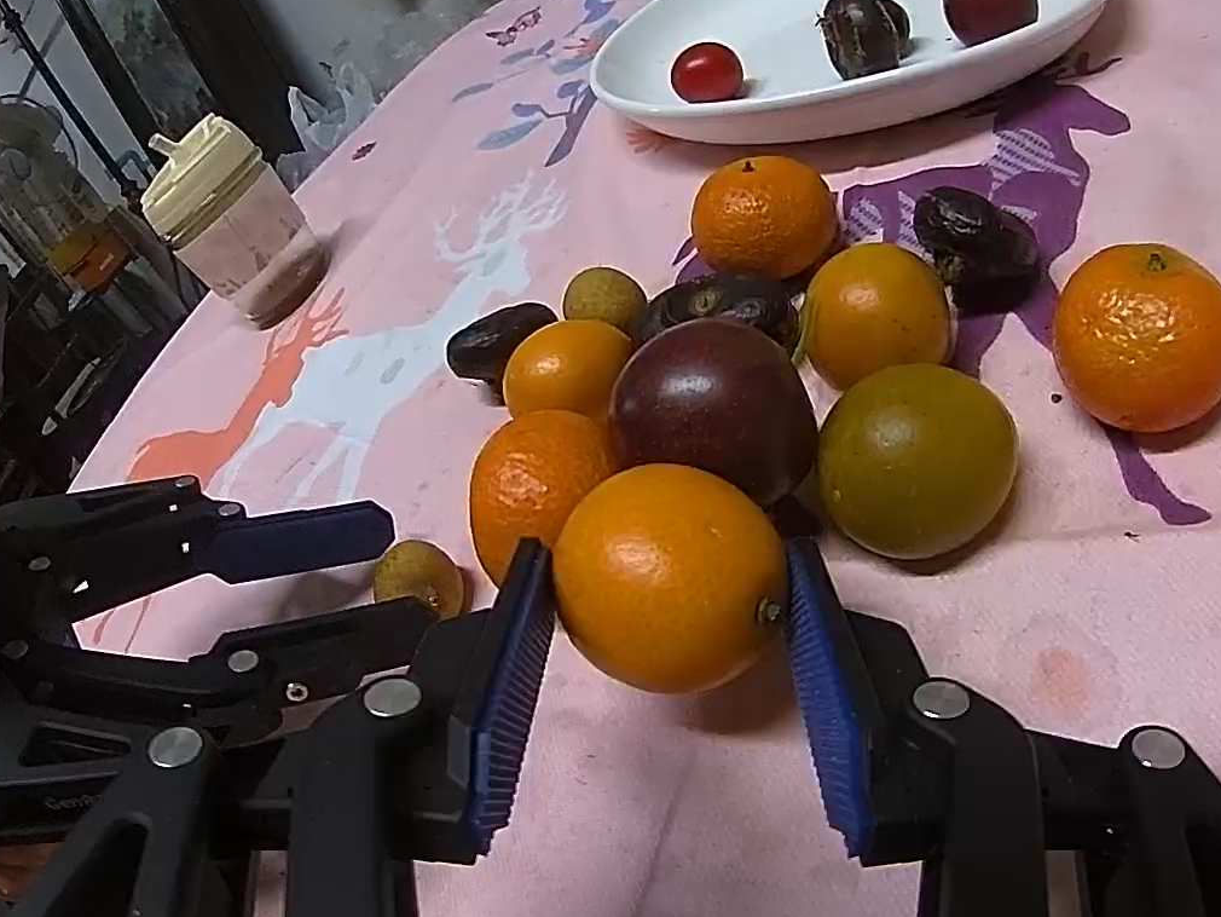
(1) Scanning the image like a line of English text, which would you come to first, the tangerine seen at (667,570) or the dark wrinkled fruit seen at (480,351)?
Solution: The dark wrinkled fruit.
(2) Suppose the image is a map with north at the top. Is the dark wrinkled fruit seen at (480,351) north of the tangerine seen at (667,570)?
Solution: Yes.
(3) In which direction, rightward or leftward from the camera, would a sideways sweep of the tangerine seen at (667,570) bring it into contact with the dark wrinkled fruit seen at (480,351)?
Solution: Leftward.
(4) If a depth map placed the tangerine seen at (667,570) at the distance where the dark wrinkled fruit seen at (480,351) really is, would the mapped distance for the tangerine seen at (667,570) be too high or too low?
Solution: Too high.
